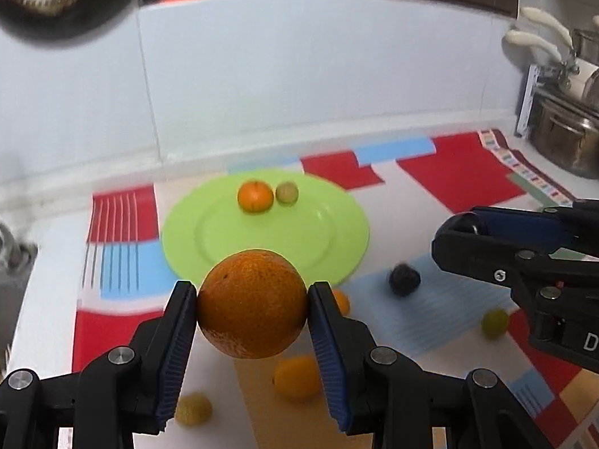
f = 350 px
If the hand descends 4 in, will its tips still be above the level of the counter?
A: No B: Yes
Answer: B
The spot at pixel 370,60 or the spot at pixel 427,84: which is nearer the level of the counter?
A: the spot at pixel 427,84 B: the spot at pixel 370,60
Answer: A
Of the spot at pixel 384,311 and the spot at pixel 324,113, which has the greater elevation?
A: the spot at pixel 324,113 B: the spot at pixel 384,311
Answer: A
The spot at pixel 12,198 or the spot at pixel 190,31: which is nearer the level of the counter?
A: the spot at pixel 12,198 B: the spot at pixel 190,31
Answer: A
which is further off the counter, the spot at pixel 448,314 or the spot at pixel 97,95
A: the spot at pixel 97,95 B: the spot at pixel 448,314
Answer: A
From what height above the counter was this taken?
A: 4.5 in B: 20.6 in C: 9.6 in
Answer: C
